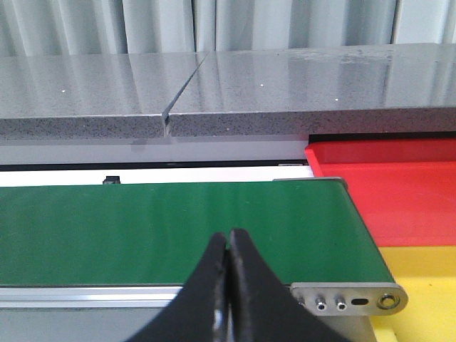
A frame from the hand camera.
### Is the yellow tray @ 425,270 located right or left of the gripper in the camera view?
Right.

### Moving right, would the gripper be retreating from the green conveyor belt @ 116,234? (yes/no)
Yes.

### Looking at the photo, should the gripper move up or down to increase its distance from the yellow tray @ 425,270?
Up.

